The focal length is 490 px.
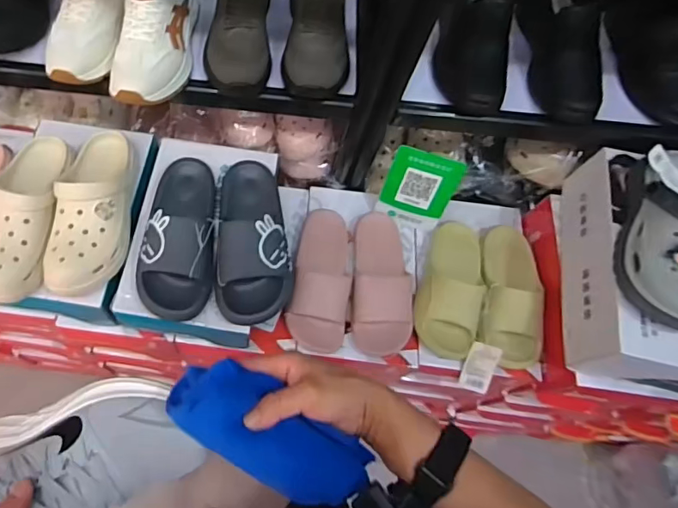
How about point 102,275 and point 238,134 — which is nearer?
point 102,275

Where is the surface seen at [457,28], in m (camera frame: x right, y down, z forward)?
(0.175, -0.347, 0.764)

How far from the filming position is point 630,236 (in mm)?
744

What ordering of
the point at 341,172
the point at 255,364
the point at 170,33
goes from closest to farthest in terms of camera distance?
the point at 255,364 → the point at 170,33 → the point at 341,172

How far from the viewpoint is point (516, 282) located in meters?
0.92

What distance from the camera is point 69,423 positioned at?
424mm

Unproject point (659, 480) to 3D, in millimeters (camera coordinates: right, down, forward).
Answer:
(659, 471, 1243)

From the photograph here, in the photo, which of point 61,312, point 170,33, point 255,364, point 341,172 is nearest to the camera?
point 255,364

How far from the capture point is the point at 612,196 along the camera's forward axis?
0.79m

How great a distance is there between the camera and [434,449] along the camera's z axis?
441 mm

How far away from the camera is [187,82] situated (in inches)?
26.96

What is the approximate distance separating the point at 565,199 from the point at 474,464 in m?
0.59

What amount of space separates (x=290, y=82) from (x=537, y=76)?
399 millimetres

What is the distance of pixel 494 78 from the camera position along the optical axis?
2.504 ft

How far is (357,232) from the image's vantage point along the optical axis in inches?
35.79

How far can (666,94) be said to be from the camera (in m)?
0.81

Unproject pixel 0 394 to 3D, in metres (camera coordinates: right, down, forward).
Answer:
(-0.977, 0.406, 1.314)

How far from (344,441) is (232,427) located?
0.331ft

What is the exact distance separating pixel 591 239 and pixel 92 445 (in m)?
0.73

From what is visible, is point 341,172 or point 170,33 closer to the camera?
point 170,33

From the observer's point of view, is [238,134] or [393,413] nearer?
[393,413]

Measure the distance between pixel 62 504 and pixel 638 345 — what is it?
27.00 inches

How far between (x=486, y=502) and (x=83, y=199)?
0.59m
